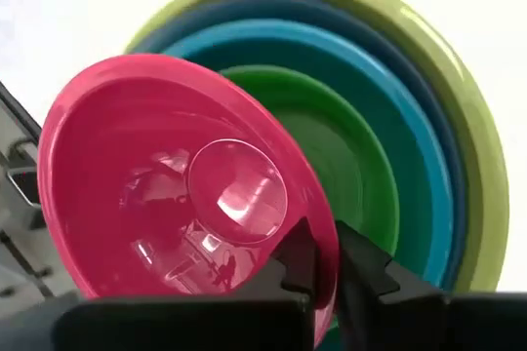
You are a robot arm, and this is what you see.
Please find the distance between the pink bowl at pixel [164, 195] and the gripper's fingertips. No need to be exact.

8 cm.

